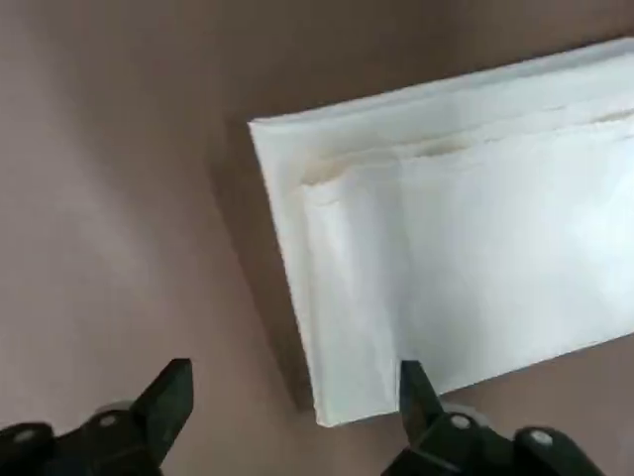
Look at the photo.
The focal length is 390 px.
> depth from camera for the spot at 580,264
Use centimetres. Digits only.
31.1
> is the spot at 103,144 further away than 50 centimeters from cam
no
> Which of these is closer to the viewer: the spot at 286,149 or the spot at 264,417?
spot at 286,149
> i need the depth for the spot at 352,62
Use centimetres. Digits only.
21.2
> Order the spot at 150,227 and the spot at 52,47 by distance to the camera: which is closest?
spot at 52,47
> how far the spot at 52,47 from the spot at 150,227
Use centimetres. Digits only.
9.8
